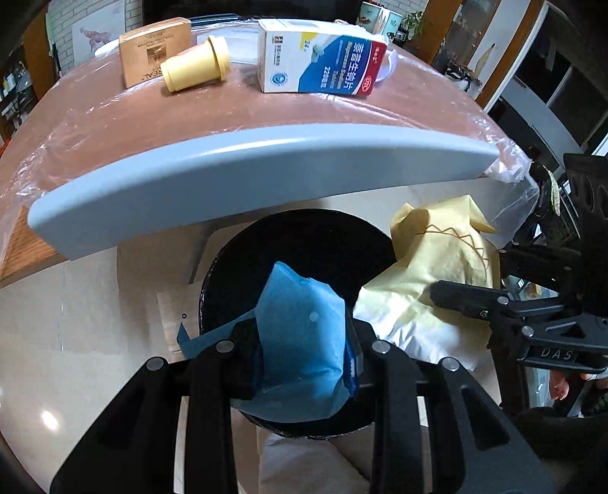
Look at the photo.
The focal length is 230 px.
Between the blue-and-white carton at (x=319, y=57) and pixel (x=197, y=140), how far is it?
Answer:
About 3.8 inches, straight-line.
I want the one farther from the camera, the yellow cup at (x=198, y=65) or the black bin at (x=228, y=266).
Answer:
The black bin, by depth.
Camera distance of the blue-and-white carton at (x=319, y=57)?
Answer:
It's roughly 4.1 inches from the lens.
